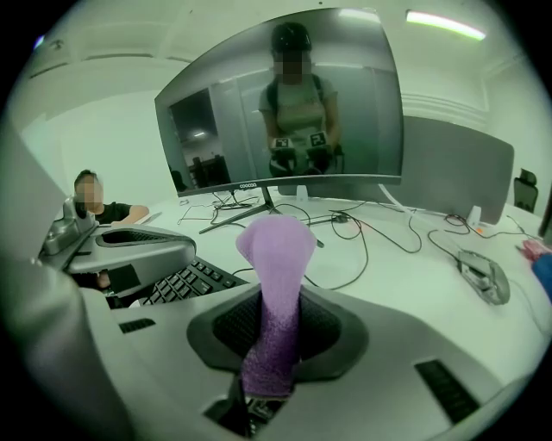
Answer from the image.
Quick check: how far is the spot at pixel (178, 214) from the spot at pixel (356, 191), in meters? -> Around 0.78 meters.
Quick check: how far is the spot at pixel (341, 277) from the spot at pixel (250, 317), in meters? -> Around 0.14 meters.
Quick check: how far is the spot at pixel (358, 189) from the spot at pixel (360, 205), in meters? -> Around 0.05 meters.
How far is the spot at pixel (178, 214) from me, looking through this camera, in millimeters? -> Roughly 569 millimeters from the viewpoint.
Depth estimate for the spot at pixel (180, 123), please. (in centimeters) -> Roughly 25 centimeters.
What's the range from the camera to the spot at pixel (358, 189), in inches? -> I'd estimate 14 inches.
